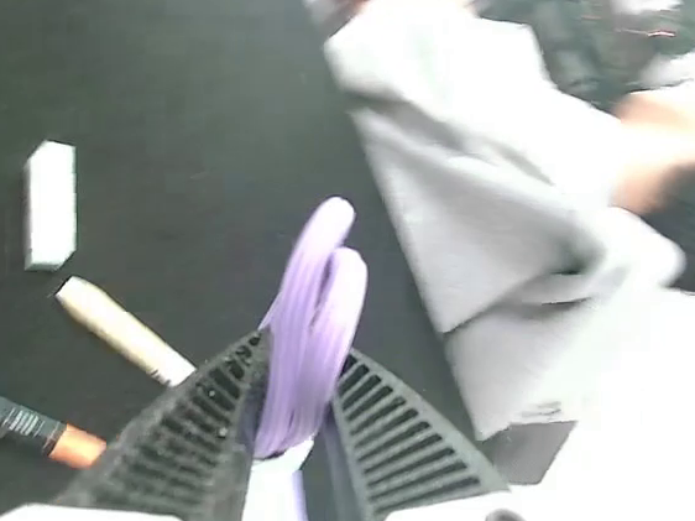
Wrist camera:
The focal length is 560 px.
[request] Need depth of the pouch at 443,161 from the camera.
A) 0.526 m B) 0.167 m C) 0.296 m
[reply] A
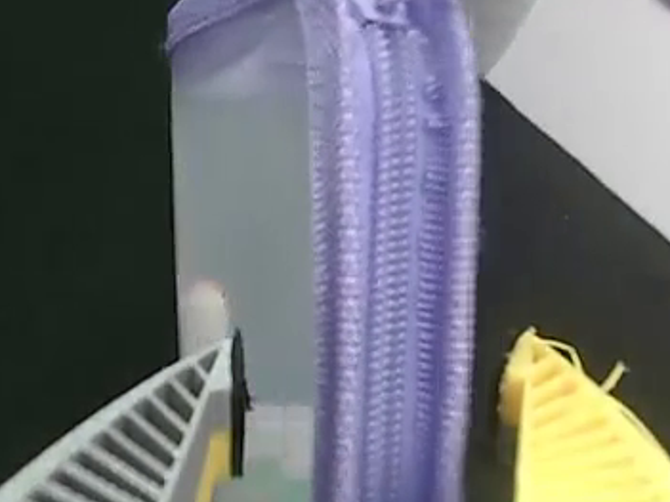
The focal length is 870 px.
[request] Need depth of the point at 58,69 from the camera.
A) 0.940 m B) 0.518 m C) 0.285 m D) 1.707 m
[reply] C
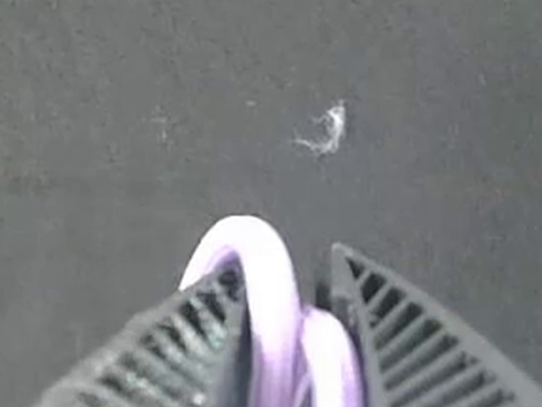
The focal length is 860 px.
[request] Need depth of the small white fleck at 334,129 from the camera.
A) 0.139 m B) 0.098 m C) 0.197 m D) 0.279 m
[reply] D
